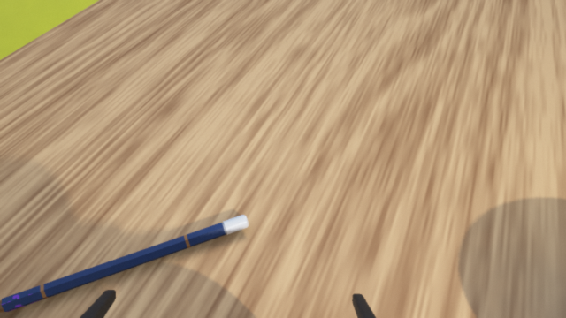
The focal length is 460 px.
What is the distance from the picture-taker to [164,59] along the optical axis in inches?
16.56

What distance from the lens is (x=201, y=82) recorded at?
1.263 ft

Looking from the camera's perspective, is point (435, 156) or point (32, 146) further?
point (32, 146)

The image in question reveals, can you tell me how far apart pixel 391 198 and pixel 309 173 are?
5.4cm

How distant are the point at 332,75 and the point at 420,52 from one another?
0.272ft

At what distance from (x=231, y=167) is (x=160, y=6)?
0.298 metres

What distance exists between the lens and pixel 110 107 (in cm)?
36.7

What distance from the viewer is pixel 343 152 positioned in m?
0.304

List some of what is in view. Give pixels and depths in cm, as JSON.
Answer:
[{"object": "pencil", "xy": [121, 264], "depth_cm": 24.0}]

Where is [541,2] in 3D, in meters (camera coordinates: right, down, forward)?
(0.255, -0.155, 0.450)

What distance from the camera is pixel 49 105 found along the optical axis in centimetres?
37.6

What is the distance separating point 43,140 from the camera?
0.340 m

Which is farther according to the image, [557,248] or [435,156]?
[435,156]

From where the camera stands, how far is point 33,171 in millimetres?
313

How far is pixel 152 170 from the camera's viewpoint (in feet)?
0.999

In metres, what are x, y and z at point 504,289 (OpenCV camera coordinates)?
(0.107, 0.063, 0.220)

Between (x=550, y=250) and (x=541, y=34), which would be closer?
(x=550, y=250)

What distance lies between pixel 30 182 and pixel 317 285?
207 millimetres
